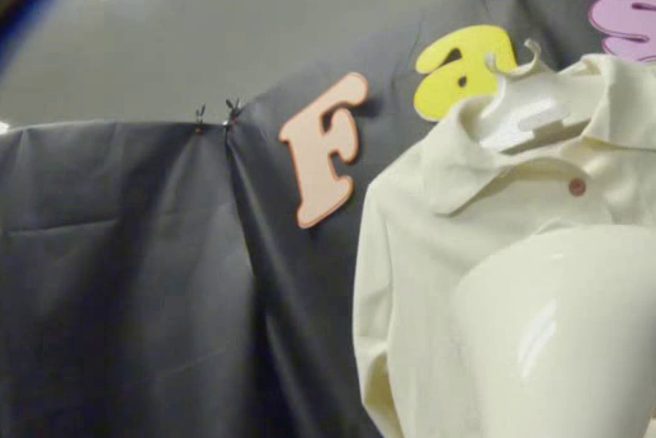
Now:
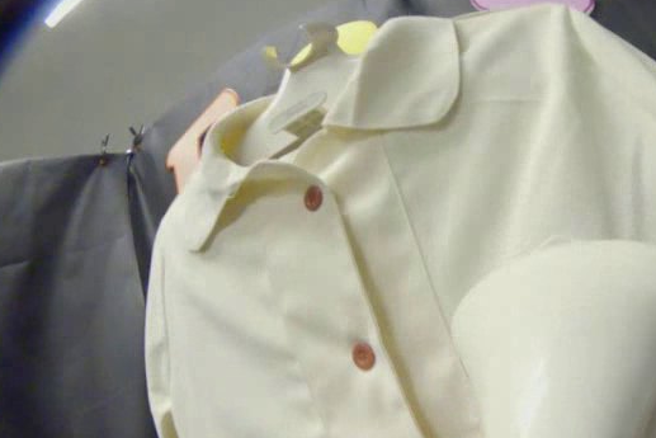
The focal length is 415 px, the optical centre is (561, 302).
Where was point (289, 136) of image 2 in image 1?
[530, 135]
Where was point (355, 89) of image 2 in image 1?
[607, 115]
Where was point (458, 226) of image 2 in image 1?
out of view
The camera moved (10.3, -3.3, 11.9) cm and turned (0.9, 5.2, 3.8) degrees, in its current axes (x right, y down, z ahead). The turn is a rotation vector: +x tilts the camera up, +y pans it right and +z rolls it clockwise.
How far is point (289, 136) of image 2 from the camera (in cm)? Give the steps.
Match in image 1: (530, 135)
Lens distortion: too large to triangulate
Depth by eye ≈ 20.3 cm
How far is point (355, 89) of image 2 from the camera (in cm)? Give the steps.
Match in image 1: (607, 115)
Lens distortion: too large to triangulate
Depth by eye ≈ 17.2 cm
